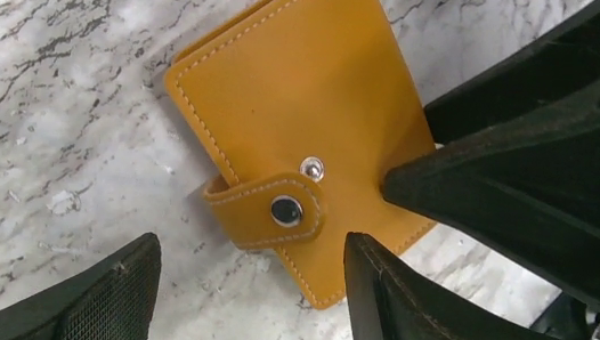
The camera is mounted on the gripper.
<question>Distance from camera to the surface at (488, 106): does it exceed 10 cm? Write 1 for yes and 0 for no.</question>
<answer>1</answer>
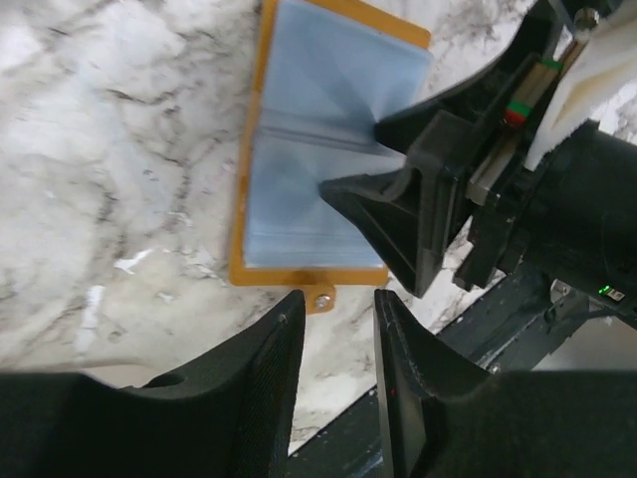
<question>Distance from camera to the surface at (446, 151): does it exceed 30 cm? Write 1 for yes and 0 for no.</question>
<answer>0</answer>
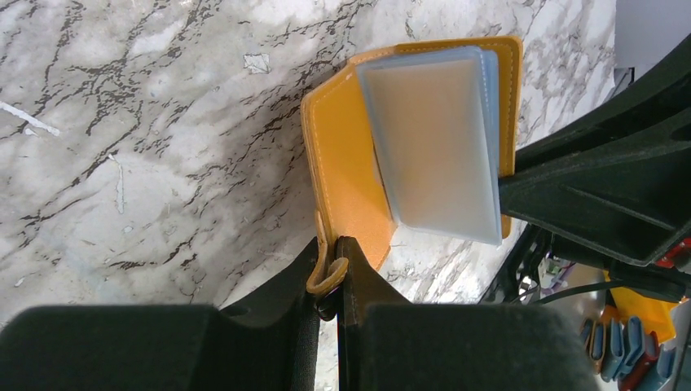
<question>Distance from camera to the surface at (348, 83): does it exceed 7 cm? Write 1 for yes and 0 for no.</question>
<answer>1</answer>
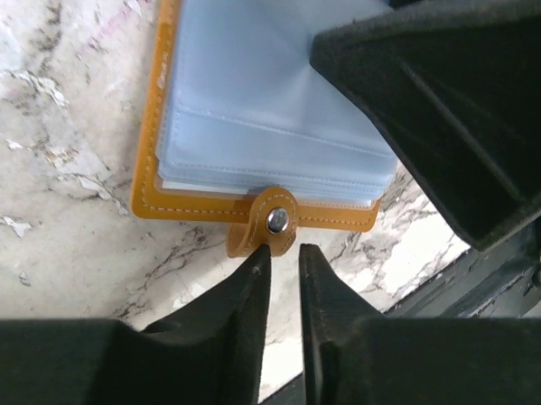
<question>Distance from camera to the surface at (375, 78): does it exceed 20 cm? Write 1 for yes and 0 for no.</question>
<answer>0</answer>
